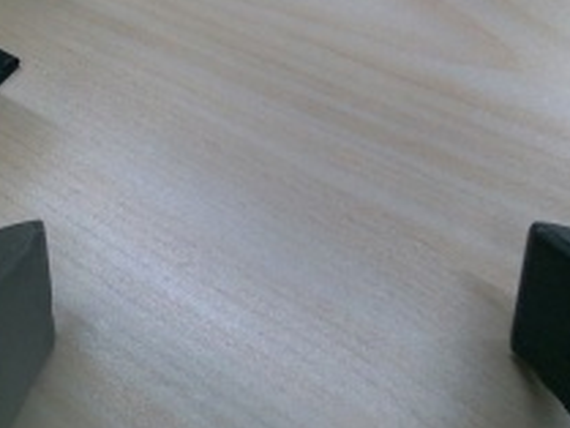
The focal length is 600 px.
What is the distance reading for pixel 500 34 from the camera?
14.4 centimetres

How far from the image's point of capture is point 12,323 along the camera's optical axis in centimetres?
7.3

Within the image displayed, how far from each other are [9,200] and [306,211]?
0.058 m

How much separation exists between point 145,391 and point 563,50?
11.9 cm

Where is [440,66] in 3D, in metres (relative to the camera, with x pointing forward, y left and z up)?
(0.137, -0.035, 0.033)

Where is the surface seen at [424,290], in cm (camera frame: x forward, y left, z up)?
(11.0, -2.5, -1.4)

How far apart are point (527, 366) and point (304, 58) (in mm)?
78

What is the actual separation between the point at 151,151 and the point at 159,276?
28 mm

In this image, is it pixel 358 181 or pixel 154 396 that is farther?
pixel 358 181

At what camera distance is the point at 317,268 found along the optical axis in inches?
4.34

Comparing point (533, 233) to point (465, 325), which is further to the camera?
point (465, 325)

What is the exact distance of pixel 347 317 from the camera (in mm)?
106

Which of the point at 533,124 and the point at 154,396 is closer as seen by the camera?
the point at 154,396

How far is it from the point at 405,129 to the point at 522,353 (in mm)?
50

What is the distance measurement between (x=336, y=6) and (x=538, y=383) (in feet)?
0.305

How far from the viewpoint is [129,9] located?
0.139 meters

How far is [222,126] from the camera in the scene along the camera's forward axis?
0.124 meters

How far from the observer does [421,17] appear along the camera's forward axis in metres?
0.144

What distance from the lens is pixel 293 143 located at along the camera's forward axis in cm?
12.4

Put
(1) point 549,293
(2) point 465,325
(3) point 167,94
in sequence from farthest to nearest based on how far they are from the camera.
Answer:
(3) point 167,94
(2) point 465,325
(1) point 549,293

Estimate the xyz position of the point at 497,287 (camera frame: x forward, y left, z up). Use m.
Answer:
(0.112, -0.038, -0.013)

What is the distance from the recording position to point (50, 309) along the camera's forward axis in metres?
0.099

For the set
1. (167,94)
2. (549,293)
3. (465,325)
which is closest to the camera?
(549,293)
